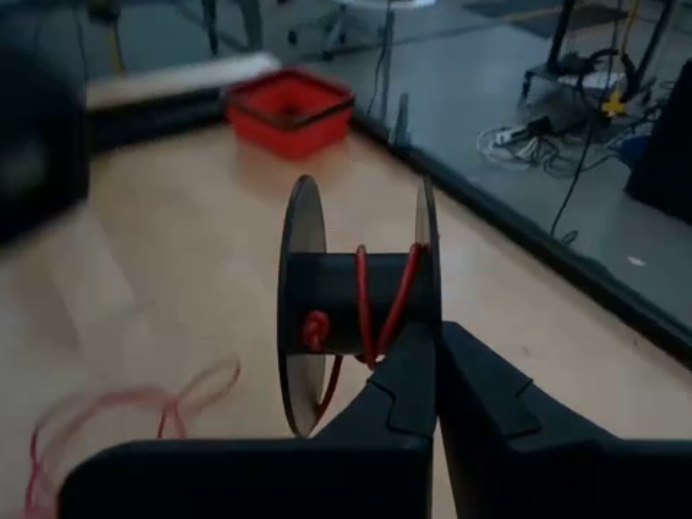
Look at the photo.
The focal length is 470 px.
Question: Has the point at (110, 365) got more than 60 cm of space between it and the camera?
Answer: no

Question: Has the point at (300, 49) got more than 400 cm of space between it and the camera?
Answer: no

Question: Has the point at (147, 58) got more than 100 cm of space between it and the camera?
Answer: yes

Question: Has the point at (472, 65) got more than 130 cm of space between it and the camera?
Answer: yes

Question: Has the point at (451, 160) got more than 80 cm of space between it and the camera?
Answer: yes

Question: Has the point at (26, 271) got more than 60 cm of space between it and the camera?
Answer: no

